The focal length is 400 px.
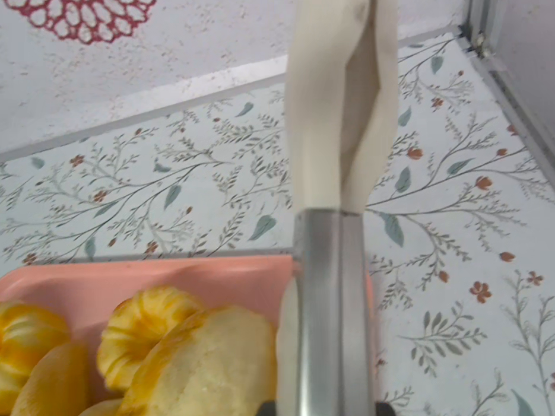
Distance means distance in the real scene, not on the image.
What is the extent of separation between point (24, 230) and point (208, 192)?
21.5cm

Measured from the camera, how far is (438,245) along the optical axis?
13.62 inches

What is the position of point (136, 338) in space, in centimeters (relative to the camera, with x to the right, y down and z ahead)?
(-10.7, 9.5, 33.2)

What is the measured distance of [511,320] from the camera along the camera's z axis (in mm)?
297

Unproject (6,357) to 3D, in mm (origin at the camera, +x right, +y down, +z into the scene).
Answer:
(-211, 111, 349)

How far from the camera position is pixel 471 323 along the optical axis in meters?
0.305

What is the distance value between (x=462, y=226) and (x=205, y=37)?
0.379 metres

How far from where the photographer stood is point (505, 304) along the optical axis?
30.4cm

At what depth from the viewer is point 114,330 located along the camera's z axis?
13.28 inches

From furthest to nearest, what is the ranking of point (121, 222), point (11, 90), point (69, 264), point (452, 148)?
point (11, 90) > point (121, 222) > point (69, 264) > point (452, 148)

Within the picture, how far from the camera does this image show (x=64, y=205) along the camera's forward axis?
0.496 metres

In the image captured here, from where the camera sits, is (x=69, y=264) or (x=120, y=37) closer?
(x=69, y=264)

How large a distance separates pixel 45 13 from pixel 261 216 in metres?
0.330

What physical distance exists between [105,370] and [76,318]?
0.102 m

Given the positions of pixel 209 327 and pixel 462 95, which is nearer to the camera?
pixel 209 327

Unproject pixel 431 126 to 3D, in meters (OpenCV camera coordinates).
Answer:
(0.169, -0.084, 0.416)

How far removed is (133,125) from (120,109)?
0.050 meters

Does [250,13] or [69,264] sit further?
[250,13]

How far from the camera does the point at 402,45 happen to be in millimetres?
507

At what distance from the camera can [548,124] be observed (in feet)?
1.413

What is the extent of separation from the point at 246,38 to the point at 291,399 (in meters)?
0.511

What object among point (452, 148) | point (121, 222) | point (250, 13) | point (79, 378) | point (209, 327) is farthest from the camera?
point (250, 13)

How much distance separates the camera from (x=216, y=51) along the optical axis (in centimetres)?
53.4
